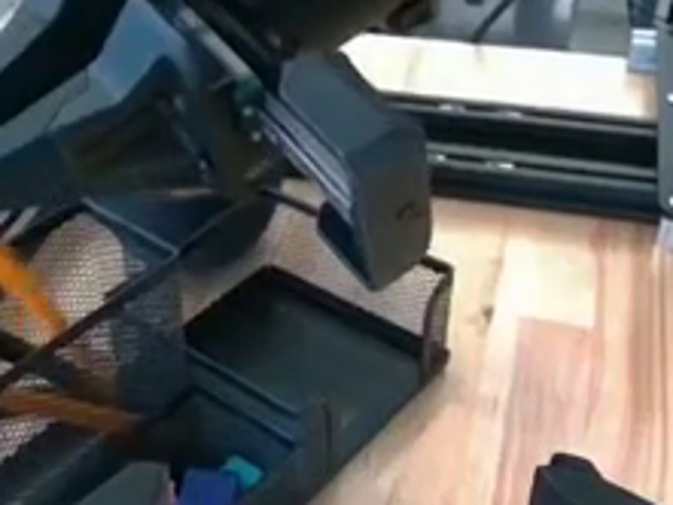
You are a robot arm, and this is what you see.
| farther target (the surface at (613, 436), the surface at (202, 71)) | The surface at (613, 436). |
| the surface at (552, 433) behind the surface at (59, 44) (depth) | 13.6cm. |
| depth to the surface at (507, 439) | 39.4cm. |
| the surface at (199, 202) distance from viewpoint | 43.3cm. |
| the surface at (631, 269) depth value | 48.1cm. |
